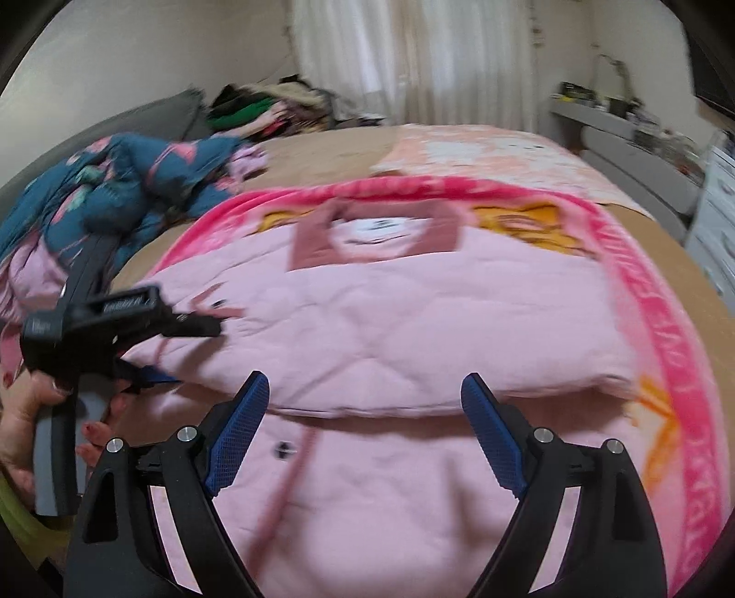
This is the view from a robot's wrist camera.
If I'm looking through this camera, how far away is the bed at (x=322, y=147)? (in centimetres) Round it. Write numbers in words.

One hundred seven centimetres

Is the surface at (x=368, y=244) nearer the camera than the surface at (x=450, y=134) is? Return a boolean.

True

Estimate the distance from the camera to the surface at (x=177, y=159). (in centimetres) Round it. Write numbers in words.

Fifty-nine centimetres

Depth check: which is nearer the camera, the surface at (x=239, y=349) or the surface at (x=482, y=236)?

The surface at (x=239, y=349)

